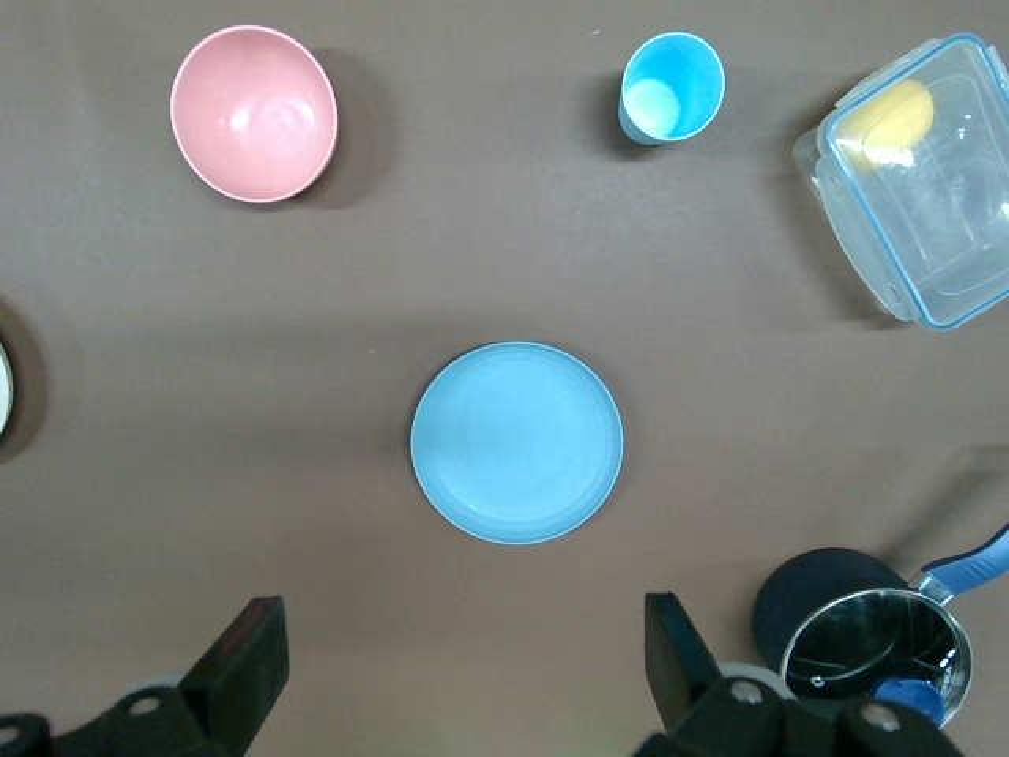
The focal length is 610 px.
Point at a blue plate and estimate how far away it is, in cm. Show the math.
Location: (516, 442)
Edges: (412, 443), (621, 443)
Size in the image = 621 - 412 = 209 px
Physical size ≈ 20.3 cm
Distance from the camera = focal length * physical size / size in the image = 610 * 20.3 / 209 = 59.2 cm
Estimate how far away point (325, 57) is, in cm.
53.9
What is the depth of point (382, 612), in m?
0.65
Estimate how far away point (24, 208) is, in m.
0.57
